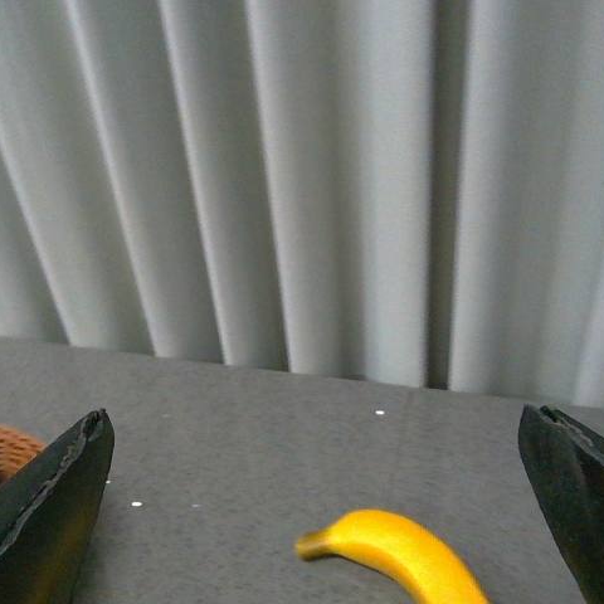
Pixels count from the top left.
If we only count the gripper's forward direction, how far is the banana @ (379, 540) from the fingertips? about 0.139 metres
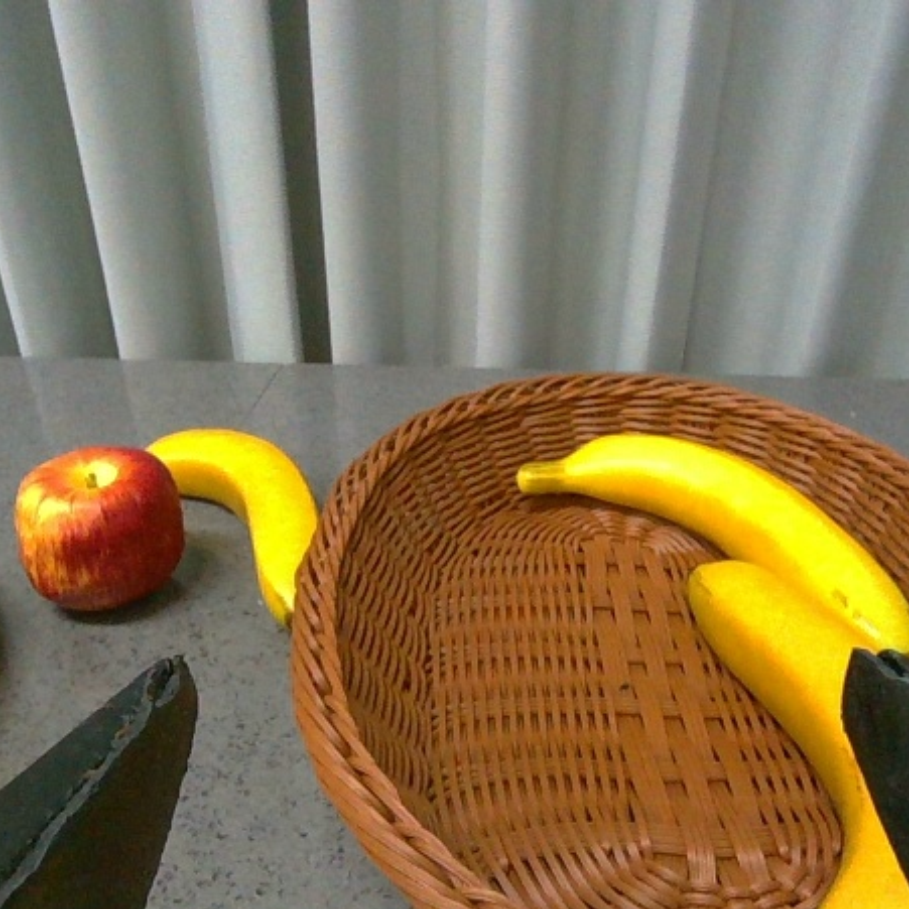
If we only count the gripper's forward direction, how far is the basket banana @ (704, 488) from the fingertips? about 0.247 metres
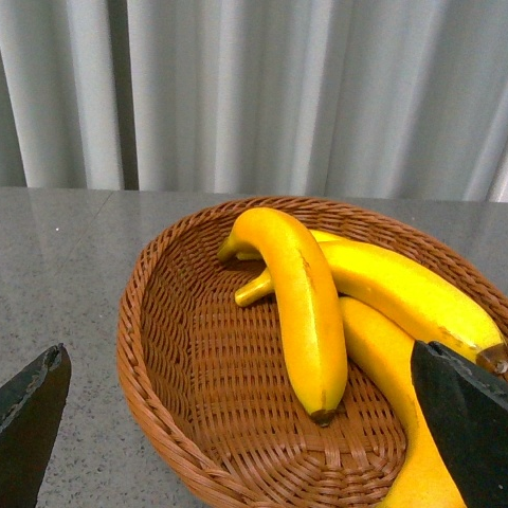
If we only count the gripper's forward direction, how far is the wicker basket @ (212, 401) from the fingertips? about 0.115 metres
